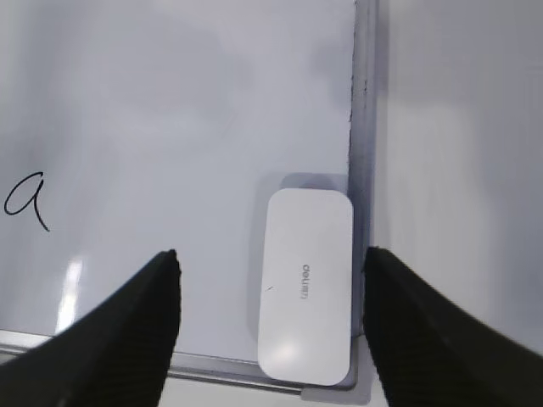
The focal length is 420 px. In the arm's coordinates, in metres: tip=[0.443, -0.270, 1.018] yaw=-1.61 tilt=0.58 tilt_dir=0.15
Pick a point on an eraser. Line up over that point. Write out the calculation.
Eraser: at (305, 284)
Spot straight below the gripper: (295, 259)
Gap right in the image ~ 0.007 m
Gap up in the image ~ -0.017 m
Image right, in the arm's axes = (cos(yaw), sin(yaw)) = (cos(-1.61), sin(-1.61)) = (-0.039, -0.999)
Image up, in the arm's axes = (-sin(yaw), cos(yaw)) = (0.999, -0.039)
Move = gap right * image right + gap up * image up = 0.007 * (-0.039, -0.999) + (-0.017) * (0.999, -0.039) = (-0.017, -0.006) m
Goal = tip + move = (0.443, -0.270) + (-0.017, -0.006) = (0.426, -0.276) m
Length of the move = sqrt((-0.017)**2 + (-0.006)**2) = 0.018 m
Lined up to begin with (within 0.02 m)? 0.018 < 0.02, so yes
